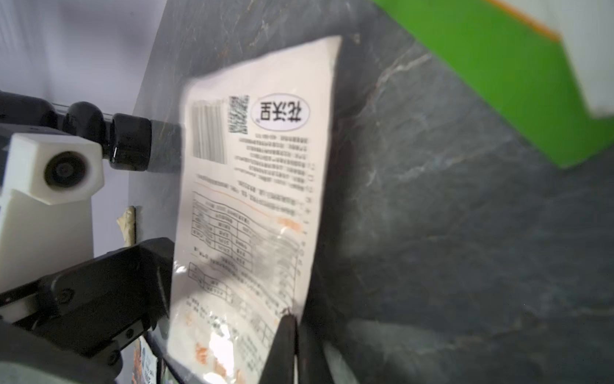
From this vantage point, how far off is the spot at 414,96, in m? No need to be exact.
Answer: Close to 0.07 metres.
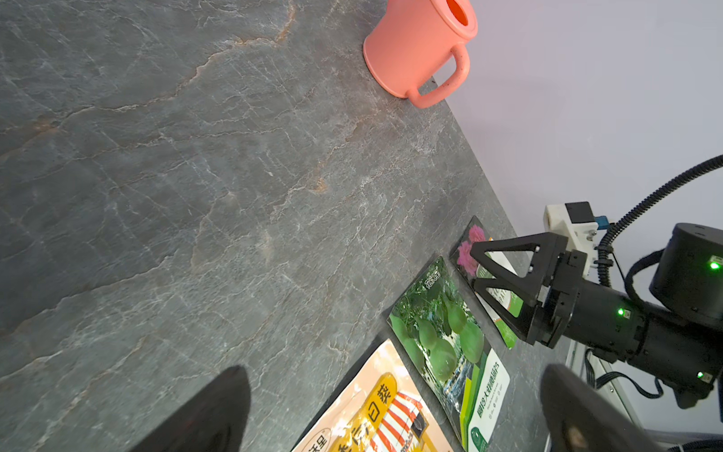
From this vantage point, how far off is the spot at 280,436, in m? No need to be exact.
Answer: Close to 0.22 metres.
